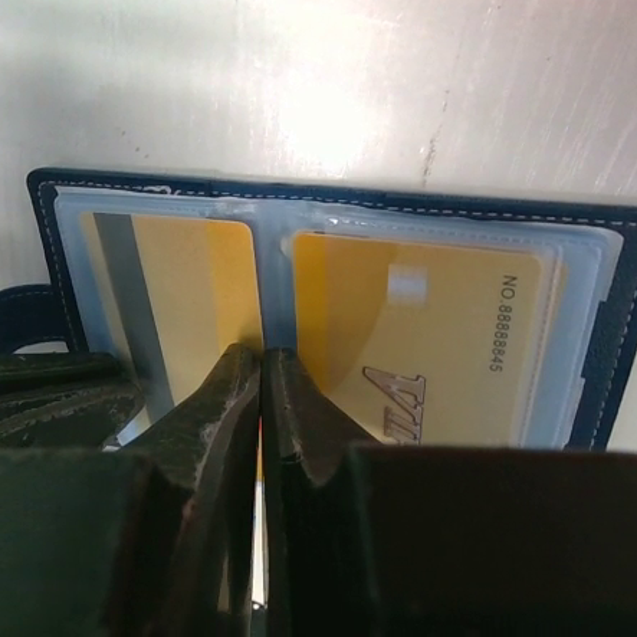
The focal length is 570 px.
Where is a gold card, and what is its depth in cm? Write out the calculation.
Location: (422, 335)
Opposite edges: (297, 332), (541, 353)
Span in the image = √((541 − 297)² + (353 − 332)²) = 245 px
Real span ≈ 5.8 cm
Depth = focal length × real span ÷ span in the image = 570 × 5.8 ÷ 245 = 13.5 cm
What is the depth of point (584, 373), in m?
0.13
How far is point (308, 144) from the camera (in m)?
0.13
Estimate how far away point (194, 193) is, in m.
0.14
